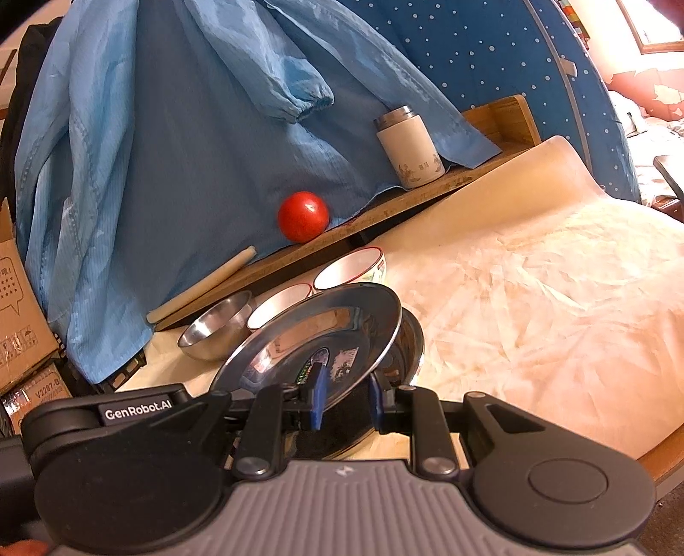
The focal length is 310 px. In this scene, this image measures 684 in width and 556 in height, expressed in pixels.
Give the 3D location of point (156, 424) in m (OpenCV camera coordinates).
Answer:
(-0.051, 0.034, 0.068)

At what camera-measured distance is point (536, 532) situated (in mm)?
33

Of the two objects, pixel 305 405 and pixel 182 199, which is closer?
pixel 305 405

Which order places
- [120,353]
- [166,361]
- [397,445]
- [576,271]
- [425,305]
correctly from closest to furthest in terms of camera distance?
[397,445] → [576,271] → [425,305] → [120,353] → [166,361]

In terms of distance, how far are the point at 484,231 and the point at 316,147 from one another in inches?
9.99

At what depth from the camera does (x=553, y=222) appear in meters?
0.275

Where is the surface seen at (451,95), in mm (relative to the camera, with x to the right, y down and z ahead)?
(163, -310, 397)

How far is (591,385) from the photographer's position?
0.365 feet

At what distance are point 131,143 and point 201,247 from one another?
0.222 m

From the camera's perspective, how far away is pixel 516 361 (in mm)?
169

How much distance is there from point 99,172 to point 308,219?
1.036 ft

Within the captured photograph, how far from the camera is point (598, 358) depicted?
0.118 meters

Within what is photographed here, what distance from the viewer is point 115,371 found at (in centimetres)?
41.7

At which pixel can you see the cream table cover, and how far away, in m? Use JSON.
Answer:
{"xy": [535, 300], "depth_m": 0.203}

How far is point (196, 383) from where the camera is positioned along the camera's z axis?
1.155 feet

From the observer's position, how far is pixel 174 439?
0.197ft

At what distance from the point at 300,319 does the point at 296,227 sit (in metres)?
0.227

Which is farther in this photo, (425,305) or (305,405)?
(425,305)
